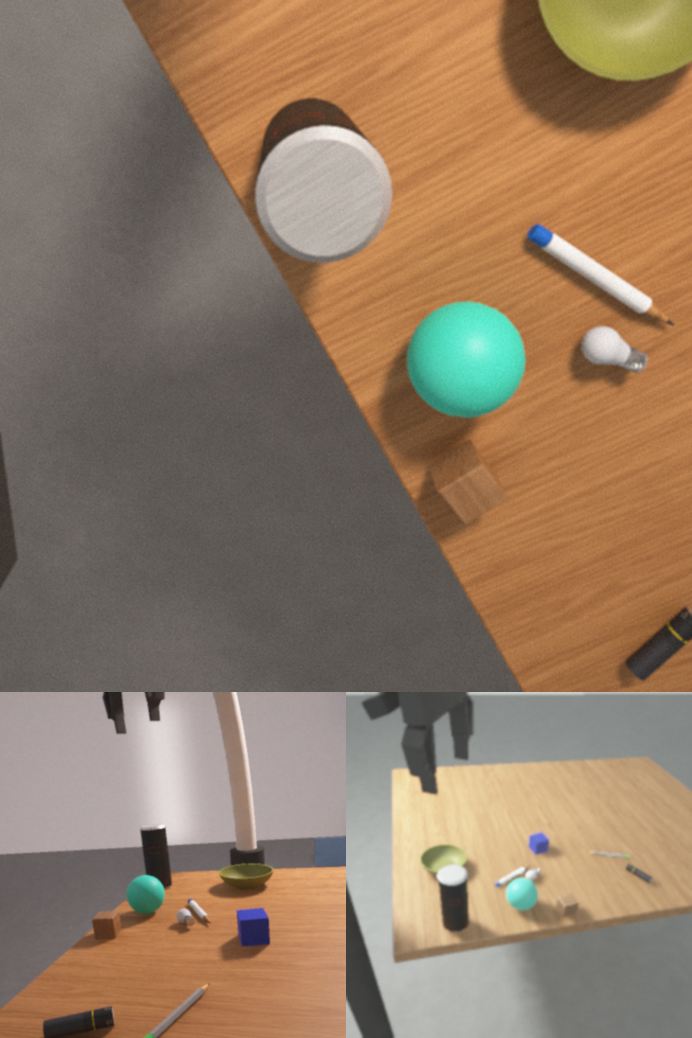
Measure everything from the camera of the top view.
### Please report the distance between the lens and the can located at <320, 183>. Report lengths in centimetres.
27.3cm

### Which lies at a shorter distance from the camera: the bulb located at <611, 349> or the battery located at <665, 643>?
The bulb

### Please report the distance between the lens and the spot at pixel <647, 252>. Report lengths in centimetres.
44.0cm

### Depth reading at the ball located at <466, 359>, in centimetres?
38.8cm

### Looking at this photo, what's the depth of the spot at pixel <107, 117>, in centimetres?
107.8cm

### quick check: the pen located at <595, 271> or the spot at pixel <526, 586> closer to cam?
The pen located at <595, 271>

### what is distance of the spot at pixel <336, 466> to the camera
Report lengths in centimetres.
136.2cm

